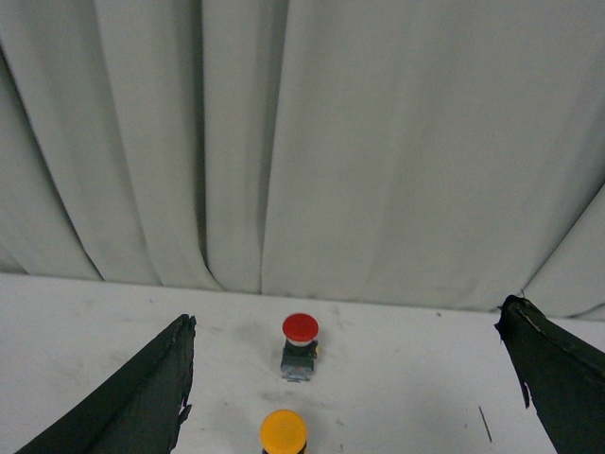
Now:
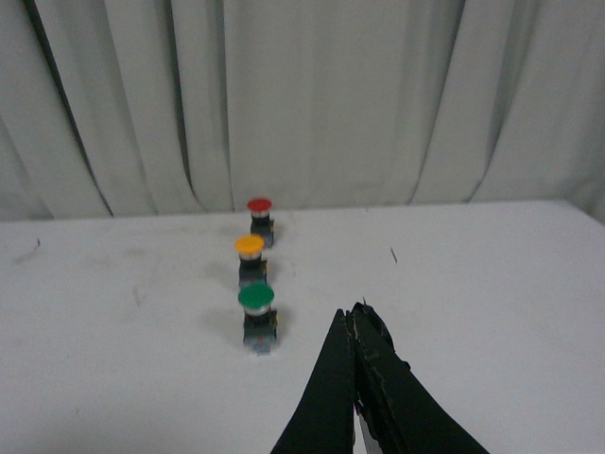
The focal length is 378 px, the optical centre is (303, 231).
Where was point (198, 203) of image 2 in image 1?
[215, 281]
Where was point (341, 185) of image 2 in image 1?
[412, 285]
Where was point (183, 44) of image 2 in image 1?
[214, 87]
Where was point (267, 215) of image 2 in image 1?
[309, 344]
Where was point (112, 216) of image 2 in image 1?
[102, 280]
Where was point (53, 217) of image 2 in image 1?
[25, 271]
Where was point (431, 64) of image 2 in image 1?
[591, 151]
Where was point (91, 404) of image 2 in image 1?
out of view
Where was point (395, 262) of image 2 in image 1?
[489, 439]
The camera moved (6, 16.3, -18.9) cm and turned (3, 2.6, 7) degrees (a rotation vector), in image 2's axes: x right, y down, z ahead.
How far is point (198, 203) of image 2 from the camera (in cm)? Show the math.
In image 1: (215, 281)
Lens distortion: small
Corrected for the turn = (215, 281) rotated by (-3, -2.6, -7) degrees = (204, 314)
Shift in y = 314 − 203 = 111 px
Pixels from centre = 314 − 231 = 83 px
Depth = (focal length × move down − pixels from centre × move ahead) ÷ shift = (378 × 16.3 − 83 × (-18.9)) ÷ 111 = (6161.4 − (-1568.7)) ÷ 111 = 7730.1 ÷ 111 = 69.6 cm
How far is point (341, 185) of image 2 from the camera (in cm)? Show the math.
In image 1: (412, 285)
Lens distortion: small
Corrected for the turn = (412, 285) rotated by (-3, -2.6, -7) degrees = (401, 292)
Shift in y = 292 − 185 = 107 px
Pixels from centre = 292 − 231 = 61 px
Depth = (focal length × move down − pixels from centre × move ahead) ÷ shift = (378 × 16.3 − 61 × (-18.9)) ÷ 107 = (6161.4 − (-1152.9)) ÷ 107 = 7314.3 ÷ 107 = 68.4 cm
